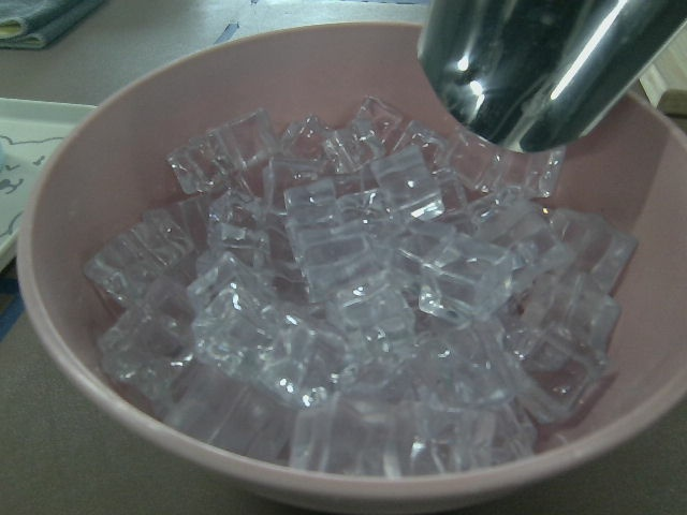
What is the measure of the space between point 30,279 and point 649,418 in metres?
0.138

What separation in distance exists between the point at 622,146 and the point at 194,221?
157mm

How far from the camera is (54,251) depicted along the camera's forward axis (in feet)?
0.455

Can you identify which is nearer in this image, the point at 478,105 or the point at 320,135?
the point at 478,105

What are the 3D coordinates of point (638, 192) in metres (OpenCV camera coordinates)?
(0.101, -0.023, 0.171)

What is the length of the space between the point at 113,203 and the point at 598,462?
0.197m

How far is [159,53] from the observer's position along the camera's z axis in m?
0.421

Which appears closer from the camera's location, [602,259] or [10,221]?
[602,259]

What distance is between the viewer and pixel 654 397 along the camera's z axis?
0.098 metres

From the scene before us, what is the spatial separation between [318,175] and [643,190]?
12.3 cm

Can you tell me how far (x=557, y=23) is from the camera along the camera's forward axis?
0.137 metres

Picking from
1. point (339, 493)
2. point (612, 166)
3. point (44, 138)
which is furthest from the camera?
point (44, 138)

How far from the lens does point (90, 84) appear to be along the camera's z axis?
0.385m

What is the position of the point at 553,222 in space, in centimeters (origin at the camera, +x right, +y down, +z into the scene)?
(7.9, -1.4, 18.8)

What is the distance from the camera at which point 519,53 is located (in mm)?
146

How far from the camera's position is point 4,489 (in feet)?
0.586

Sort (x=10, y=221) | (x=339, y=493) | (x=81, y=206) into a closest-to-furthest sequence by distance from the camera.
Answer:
(x=339, y=493), (x=81, y=206), (x=10, y=221)

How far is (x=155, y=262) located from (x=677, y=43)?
0.418 m

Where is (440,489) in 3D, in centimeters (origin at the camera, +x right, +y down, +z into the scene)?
(1.6, 3.9, 8.5)

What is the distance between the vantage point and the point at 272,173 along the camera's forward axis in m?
0.210

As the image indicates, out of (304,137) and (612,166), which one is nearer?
(612,166)

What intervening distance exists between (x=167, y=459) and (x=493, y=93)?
0.563 ft

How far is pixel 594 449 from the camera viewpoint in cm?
8.9
